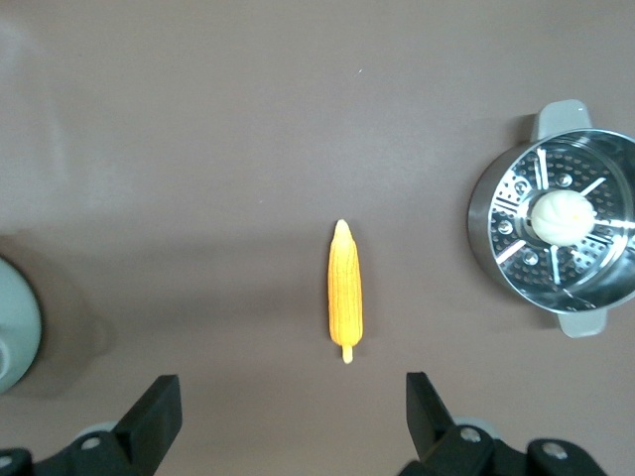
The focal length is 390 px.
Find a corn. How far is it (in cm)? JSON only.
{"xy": [344, 280], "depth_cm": 55.1}
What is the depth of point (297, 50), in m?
0.541
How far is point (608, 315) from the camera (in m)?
0.576
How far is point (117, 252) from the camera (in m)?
0.591
